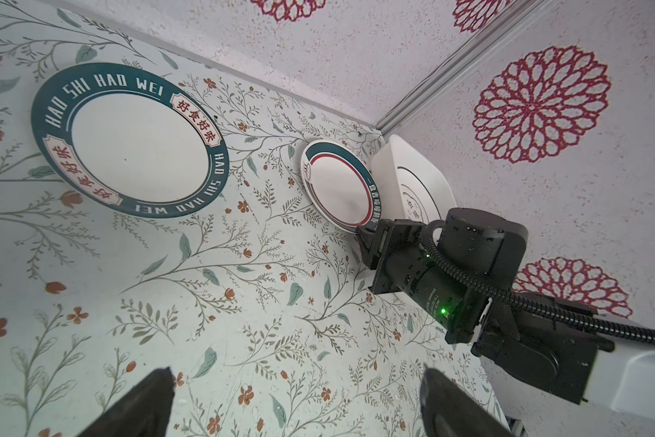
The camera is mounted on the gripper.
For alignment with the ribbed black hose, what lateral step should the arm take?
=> The left/right displacement of the ribbed black hose relative to the tool tip is 240 mm to the right.
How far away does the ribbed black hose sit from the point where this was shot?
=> Judging by eye, the ribbed black hose is 217 mm from the camera.
